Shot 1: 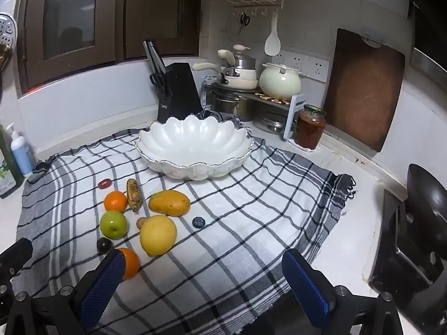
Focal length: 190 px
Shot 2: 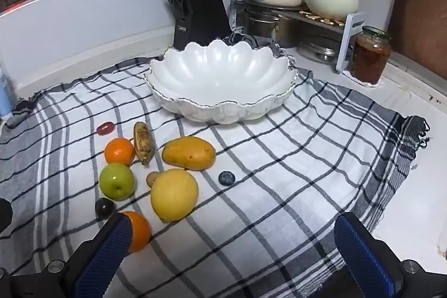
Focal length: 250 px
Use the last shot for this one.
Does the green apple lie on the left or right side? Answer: Left.
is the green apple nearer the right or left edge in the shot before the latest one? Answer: Left.
